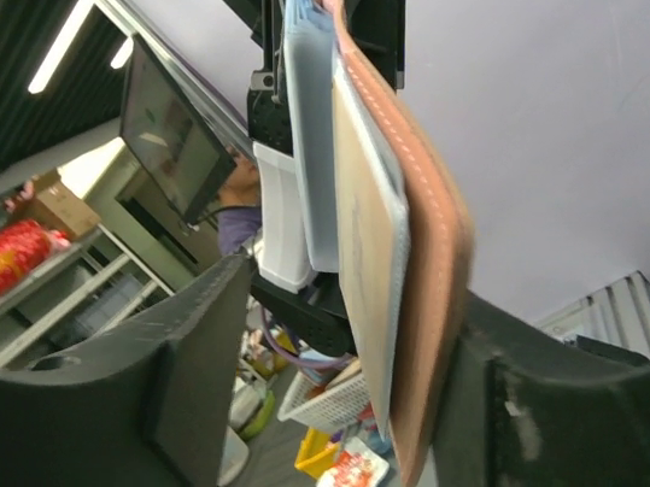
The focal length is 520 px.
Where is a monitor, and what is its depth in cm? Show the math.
Location: (169, 144)
Edge pixels: (126, 80), (215, 200)
Span in the image = sqrt((215 - 126)^2 + (200 - 80)^2) = 149 px
True span: about 20.4 cm
Depth = focal length * true span / span in the image = 520 * 20.4 / 149 = 71.2 cm
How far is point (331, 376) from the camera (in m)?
0.974
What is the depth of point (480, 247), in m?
0.768
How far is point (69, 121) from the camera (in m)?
4.449
